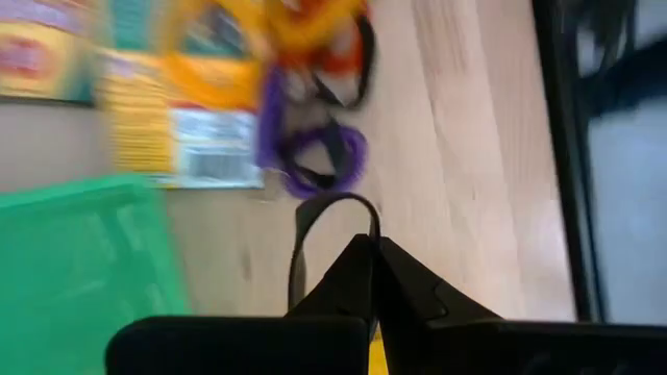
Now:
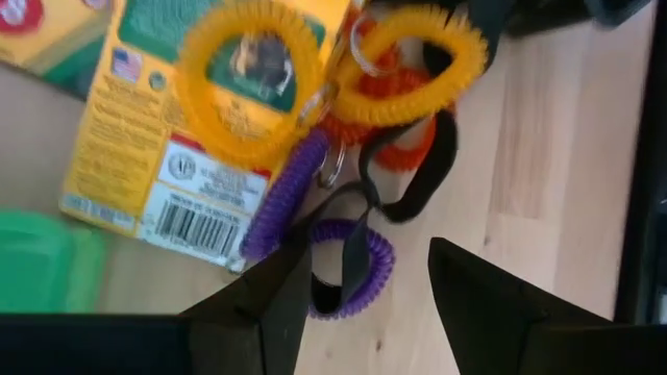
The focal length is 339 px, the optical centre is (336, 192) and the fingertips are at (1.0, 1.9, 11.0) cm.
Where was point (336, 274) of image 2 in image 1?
[327, 165]
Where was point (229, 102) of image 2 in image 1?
[203, 66]
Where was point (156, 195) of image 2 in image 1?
[182, 152]
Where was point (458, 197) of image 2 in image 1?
[395, 72]
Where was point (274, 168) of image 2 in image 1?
[254, 101]
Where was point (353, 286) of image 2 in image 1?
[343, 169]
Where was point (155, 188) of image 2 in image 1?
[179, 147]
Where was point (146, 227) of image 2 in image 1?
[184, 177]
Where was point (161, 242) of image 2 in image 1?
[197, 184]
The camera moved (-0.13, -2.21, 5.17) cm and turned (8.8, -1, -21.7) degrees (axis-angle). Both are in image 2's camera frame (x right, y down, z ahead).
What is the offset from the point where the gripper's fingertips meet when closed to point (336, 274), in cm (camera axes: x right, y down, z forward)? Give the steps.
Match in image 1: (327, 165)
Lens distortion: small
With the camera's turn undone = (327, 165) rotated by (-8.8, 1, 21.7) degrees = (334, 216)
Parallax in y = 216 - 274 = -58 px
Pixels from centre = 216 - 192 = 24 px
Depth = (focal length · move down - pixels from centre · move ahead) / parallax = (339 · (-2.21) - 24 · 5.17) / (-58) = (-749.19 - 124.08) / (-58) = -873.27 / (-58) = 15.1 cm
Right of the camera = (x - centre x) · depth / focal length = (336 - 336) · 15.1 / 339 = 0.0 cm
Down from the camera = (y - centre y) · depth / focal length = (274 - 192) · 15.1 / 339 = 3.7 cm
Offset = (right, down, depth) - fingertips = (0.0, 3.7, 15.1) - (1.0, 1.9, 11.0) = (-1.0, 1.8, 4.1) cm
If I closed now, would that point be between the fingertips? no
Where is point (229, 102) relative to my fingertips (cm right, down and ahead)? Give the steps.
Match in image 1: (203, 66)
Lens distortion: small
With the camera's turn undone = (203, 66) rotated by (-8.8, 1, 21.7) degrees = (260, 86)
Parallax in x = 260 - 229 = 31 px
Pixels from centre = 260 - 336 = -76 px
Depth = (focal length · move right - pixels from centre · move ahead) / parallax = (339 · (-0.13) - (-76) · 5.17) / 31 = (-44.07 - (-392.92)) / 31 = 348.85 / 31 = 11.3 cm
Right of the camera = (x - centre x) · depth / focal length = (229 - 336) · 11.3 / 339 = -3.6 cm
Down from the camera = (y - centre y) · depth / focal length = (102 - 192) · 11.3 / 339 = -3.0 cm
Offset = (right, down, depth) - fingertips = (-3.6, -3.0, 11.3) - (1.0, 1.9, 11.0) = (-4.6, -4.9, 0.3) cm
If I closed now, would that point be between the fingertips? no
